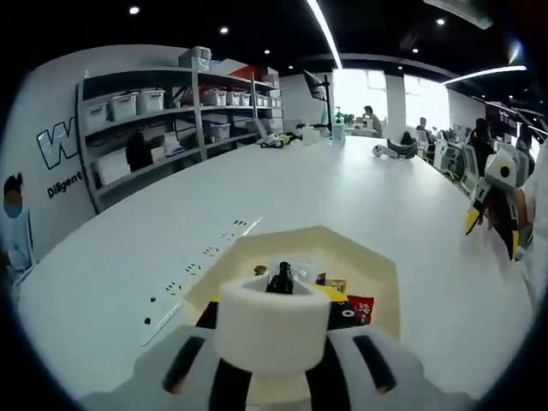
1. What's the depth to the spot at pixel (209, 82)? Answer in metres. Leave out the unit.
2.279
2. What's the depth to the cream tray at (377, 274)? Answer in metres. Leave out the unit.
0.166
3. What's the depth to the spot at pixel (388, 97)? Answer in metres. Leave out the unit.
3.801
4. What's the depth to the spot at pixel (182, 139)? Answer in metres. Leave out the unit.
2.251
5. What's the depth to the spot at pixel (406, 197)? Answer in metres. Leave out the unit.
0.358
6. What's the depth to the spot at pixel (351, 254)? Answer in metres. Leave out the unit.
0.198
